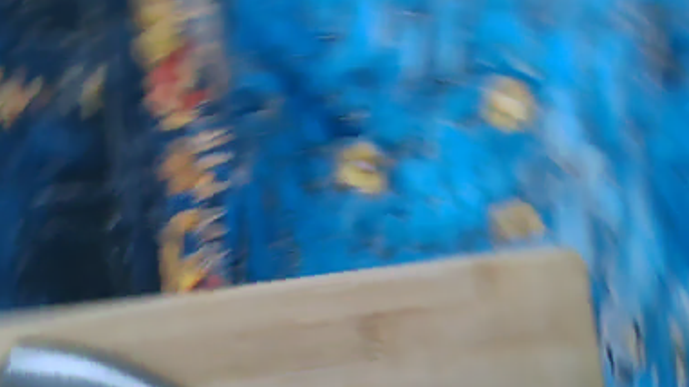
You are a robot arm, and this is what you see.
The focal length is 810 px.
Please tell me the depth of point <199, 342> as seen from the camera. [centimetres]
About 34.5 cm from the camera.
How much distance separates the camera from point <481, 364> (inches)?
13.7 in from the camera.
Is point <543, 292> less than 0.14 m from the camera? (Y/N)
N
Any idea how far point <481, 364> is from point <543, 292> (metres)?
It comes to 0.041 m.
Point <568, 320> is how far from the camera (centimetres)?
35.1 cm or so.
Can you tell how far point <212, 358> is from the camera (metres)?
I'd estimate 0.344 m.
